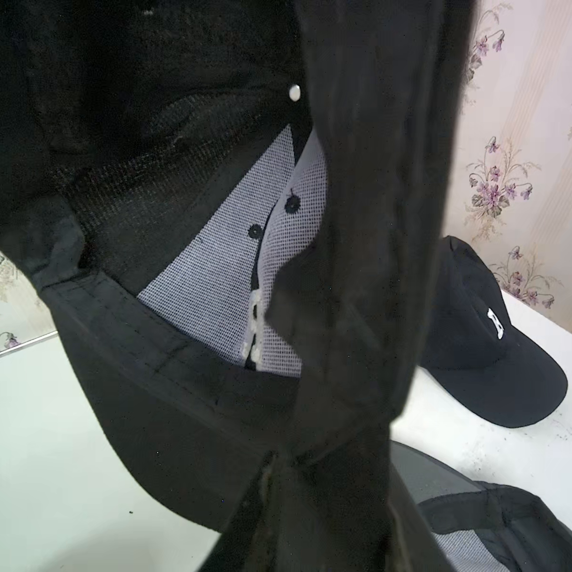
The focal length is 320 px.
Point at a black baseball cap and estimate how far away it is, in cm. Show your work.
Pixel: (501, 376)
Edge pixels: (430, 374), (508, 317)
Apparent size = √((508 − 430)² + (374 − 317)²) = 97 px
Physical size ≈ 13.2 cm
Distance from the camera = focal length × physical size / apparent size = 320 × 13.2 / 97 = 43.5 cm
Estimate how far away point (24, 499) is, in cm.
29.5
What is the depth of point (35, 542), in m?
0.27
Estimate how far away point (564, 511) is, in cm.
31.0
